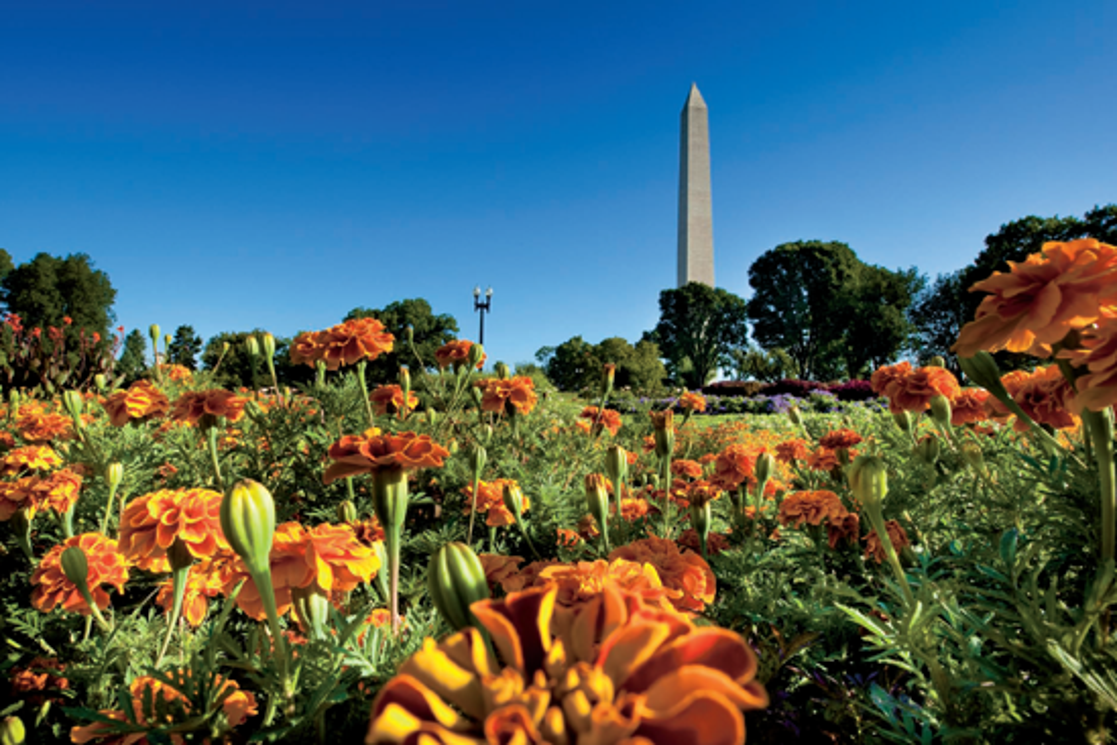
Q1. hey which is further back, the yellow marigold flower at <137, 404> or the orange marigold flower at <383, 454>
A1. the yellow marigold flower

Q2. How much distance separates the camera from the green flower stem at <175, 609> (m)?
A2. 0.294 metres

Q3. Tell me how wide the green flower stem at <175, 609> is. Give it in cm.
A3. 0.5 centimetres

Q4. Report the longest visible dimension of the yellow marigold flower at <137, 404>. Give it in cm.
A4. 5.1 centimetres

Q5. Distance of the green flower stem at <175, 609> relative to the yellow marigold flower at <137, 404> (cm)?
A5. 33.3 centimetres

